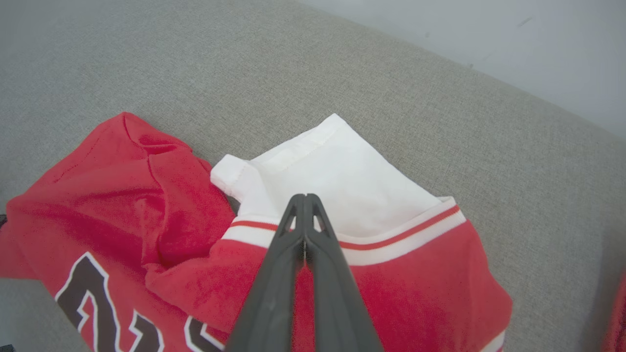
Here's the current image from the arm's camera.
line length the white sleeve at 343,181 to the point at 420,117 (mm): 106
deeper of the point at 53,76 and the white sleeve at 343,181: point at 53,76
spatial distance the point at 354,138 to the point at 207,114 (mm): 131
